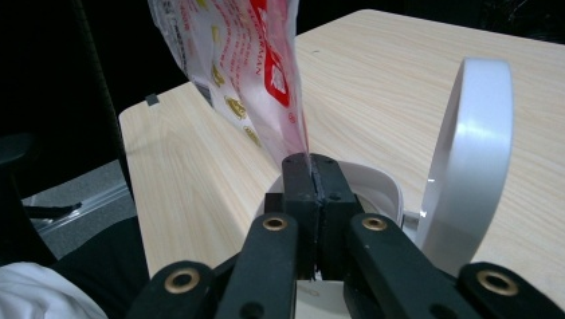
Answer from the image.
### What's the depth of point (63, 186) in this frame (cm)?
Depth: 139.2 centimeters.

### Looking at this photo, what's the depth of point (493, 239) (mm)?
Somewhere near 227 millimeters.

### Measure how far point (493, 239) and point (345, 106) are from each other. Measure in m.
I'd say 0.236 meters.

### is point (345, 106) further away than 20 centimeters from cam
yes

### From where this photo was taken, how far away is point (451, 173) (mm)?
70 millimeters or so.

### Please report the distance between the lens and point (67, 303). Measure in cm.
Point (67, 303) sits about 28.6 centimeters away.

